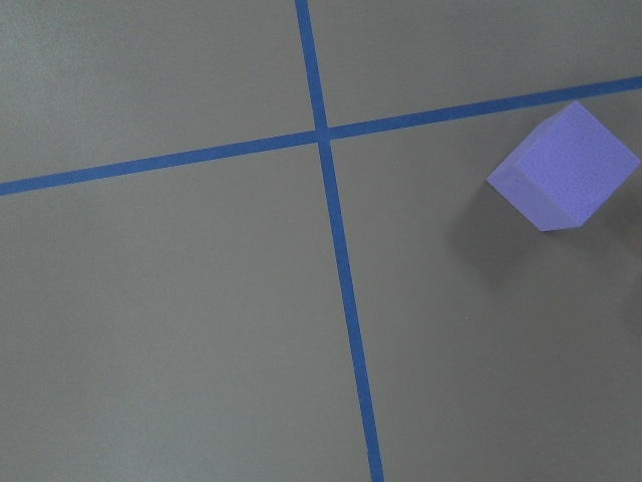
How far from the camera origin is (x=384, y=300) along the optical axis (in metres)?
0.372

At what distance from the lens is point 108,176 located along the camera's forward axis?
0.379 m

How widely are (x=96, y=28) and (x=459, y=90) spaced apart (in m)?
0.298

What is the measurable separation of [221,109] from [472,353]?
0.920ft

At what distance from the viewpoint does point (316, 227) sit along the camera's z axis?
1.225ft

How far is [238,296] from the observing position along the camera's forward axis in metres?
0.375

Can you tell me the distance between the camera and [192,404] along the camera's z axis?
37.7cm

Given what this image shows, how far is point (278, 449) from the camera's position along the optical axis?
1.230ft

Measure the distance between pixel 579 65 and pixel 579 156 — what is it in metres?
0.107

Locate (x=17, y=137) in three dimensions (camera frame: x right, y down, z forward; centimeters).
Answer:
(-24.9, -8.7, 38.1)

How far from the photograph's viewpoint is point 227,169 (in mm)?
376

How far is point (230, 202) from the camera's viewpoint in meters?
0.375

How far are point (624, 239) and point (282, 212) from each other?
272mm

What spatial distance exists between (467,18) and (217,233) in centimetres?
26.3

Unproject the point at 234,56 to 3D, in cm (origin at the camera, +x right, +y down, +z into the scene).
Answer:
(-7.0, -15.0, 37.5)

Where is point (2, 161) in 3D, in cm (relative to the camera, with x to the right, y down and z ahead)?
(-26.2, -6.7, 38.1)

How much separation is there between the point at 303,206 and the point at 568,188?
0.622 ft

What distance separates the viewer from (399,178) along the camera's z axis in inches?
14.62
